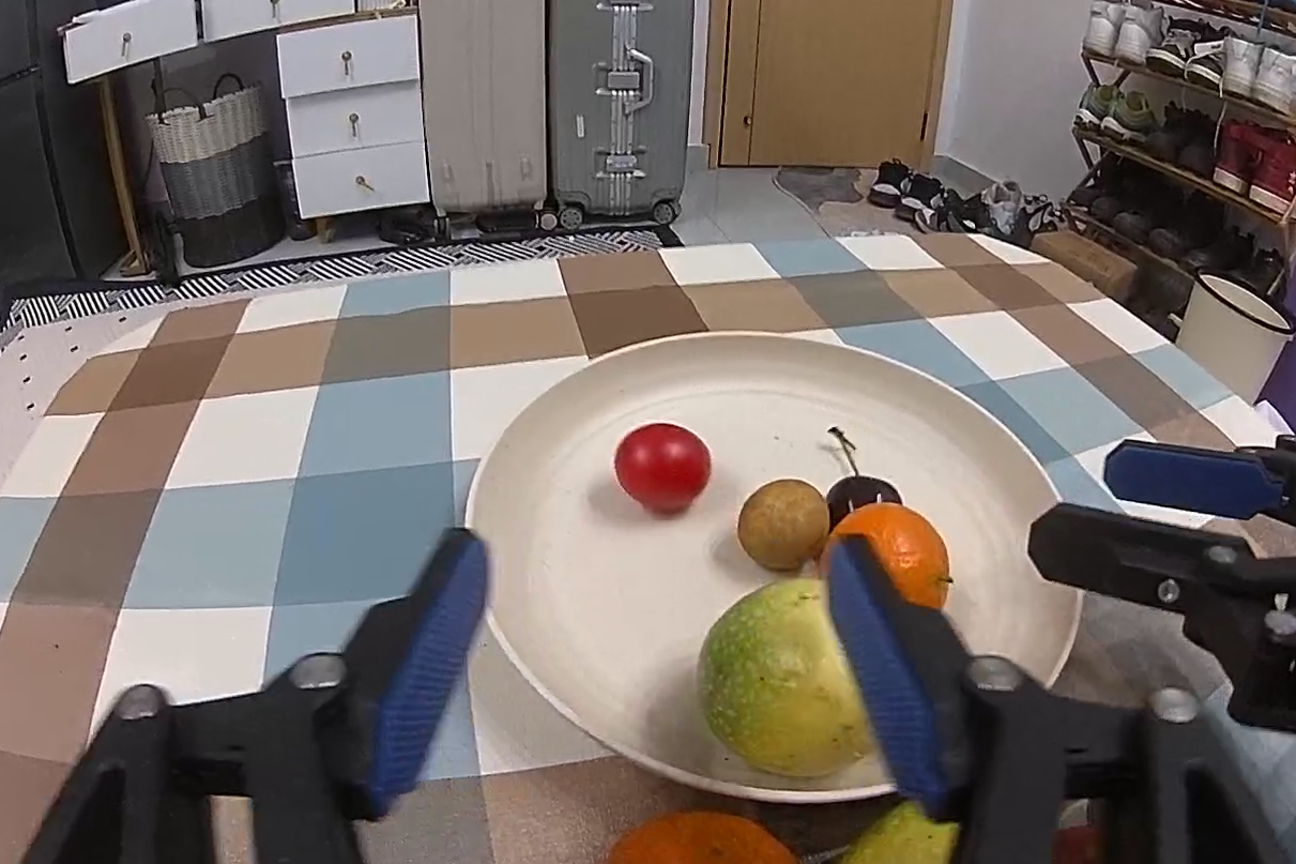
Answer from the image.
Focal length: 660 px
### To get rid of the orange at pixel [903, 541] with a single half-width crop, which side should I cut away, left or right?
right

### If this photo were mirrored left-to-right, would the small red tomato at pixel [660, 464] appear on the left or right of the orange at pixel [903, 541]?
right

